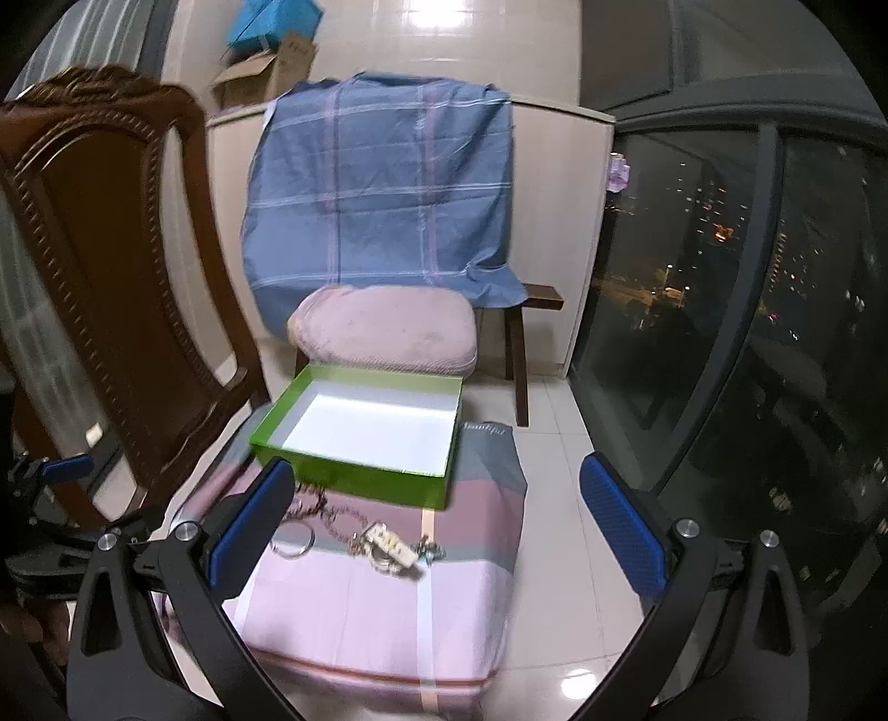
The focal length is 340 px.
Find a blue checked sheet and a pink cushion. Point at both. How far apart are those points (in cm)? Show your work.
Blue checked sheet: at (381, 178), depth ≈ 101.0 cm
Pink cushion: at (405, 329), depth ≈ 66.7 cm
Difference across the image ≈ 55.6 cm
Depth difference = 101.0 - 66.7 = 34.3 cm
Straight-line distance = sqrt(difference across the image^2 + depth difference^2) = sqrt(55.6^2 + 34.3^2) = 65.3 cm
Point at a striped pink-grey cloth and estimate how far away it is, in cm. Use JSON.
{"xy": [362, 634], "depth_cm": 25.8}
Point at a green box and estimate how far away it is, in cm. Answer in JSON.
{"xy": [368, 434], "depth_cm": 52.0}
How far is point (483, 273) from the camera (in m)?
1.10
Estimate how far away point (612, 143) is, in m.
0.95
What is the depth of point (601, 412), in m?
1.09
